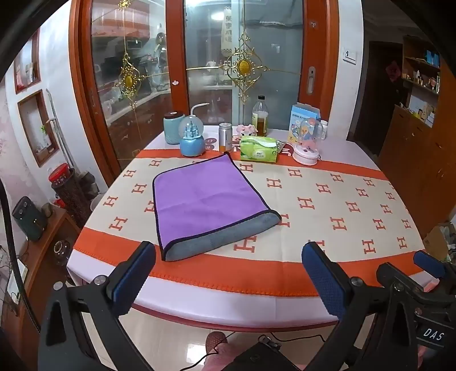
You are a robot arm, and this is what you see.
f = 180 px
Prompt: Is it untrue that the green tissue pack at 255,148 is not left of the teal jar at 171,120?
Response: no

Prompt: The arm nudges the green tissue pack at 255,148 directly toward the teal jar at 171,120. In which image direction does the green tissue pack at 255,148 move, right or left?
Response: left

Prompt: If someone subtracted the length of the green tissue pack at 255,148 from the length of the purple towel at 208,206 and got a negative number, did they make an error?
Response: yes

